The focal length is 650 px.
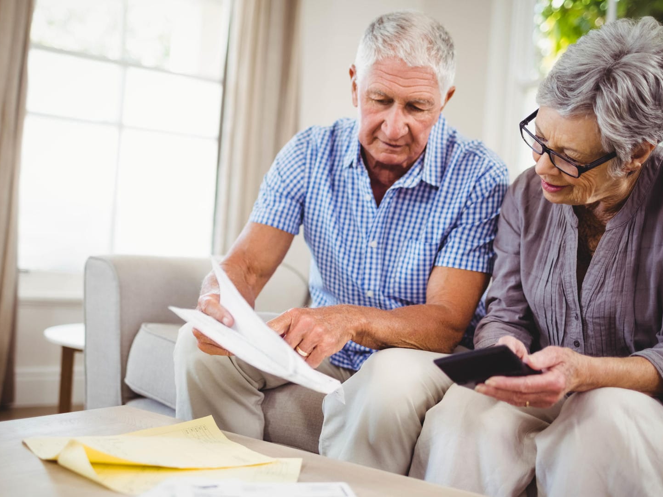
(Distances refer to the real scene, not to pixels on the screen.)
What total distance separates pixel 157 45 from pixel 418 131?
2.17 m

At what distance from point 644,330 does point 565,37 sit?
8.38ft

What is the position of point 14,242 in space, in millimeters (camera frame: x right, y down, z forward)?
(-1331, -24, 2692)

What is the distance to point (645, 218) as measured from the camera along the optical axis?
1199mm

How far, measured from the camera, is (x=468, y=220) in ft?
4.91

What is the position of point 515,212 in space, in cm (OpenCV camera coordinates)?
(39, -8, 140)

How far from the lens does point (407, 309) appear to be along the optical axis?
4.41ft

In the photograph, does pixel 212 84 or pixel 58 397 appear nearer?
pixel 58 397

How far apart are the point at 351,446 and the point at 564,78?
749 mm

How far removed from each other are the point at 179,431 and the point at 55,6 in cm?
264

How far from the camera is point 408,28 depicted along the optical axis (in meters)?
1.49

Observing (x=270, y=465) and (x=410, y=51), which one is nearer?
(x=270, y=465)

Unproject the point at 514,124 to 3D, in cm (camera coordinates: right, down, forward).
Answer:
(101, -69, 365)

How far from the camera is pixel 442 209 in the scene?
153cm

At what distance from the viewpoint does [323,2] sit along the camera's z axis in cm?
363

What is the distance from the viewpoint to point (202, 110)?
342 centimetres

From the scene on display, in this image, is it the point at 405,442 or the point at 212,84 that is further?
the point at 212,84

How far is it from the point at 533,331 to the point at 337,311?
1.42 ft

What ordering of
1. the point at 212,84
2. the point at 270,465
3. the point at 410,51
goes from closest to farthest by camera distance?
1. the point at 270,465
2. the point at 410,51
3. the point at 212,84

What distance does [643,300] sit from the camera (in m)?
1.18

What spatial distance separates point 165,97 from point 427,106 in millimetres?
2133

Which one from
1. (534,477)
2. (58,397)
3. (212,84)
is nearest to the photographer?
(534,477)

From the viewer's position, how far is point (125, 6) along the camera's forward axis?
3155mm
